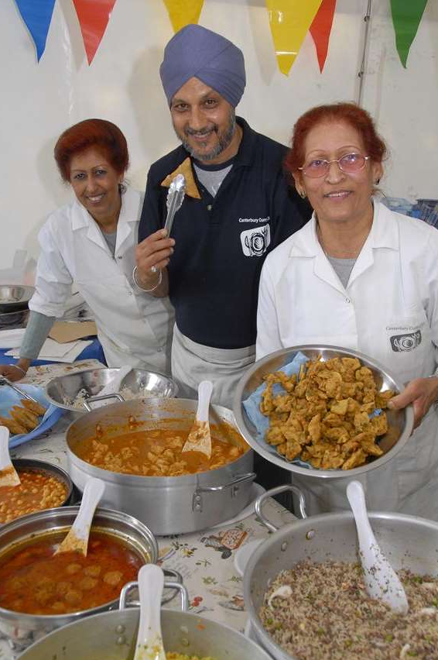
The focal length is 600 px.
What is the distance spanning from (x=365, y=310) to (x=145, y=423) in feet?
2.57

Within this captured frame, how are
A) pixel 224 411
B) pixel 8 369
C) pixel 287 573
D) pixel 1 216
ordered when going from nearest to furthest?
1. pixel 287 573
2. pixel 224 411
3. pixel 8 369
4. pixel 1 216

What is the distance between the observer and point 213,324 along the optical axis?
240 centimetres

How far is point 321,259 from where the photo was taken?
1.92 m

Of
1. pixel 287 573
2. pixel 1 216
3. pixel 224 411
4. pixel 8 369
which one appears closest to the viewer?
pixel 287 573

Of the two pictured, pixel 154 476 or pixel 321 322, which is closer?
pixel 154 476

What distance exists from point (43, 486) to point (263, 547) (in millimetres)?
742

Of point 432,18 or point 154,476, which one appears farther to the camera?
point 432,18

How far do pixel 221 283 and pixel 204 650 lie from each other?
147 cm

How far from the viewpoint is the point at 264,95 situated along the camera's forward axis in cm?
410

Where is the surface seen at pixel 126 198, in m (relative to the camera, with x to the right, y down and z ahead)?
(-0.42, -0.60, 2.77)

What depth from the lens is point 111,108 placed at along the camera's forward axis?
12.6 feet

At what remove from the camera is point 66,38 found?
3.65 metres

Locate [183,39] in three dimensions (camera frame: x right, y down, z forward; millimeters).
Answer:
(-122, -1009, 2109)

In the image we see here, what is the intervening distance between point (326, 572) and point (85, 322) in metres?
2.46

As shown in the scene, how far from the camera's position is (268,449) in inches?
58.2

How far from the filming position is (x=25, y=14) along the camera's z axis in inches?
137

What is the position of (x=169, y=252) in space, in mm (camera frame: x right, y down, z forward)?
(-174, -272, 2130)

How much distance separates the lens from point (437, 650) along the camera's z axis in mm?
1097

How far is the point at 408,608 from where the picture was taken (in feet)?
4.00

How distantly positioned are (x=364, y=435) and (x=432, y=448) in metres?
0.75

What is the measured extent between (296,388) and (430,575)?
0.54 meters

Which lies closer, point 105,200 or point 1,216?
point 105,200
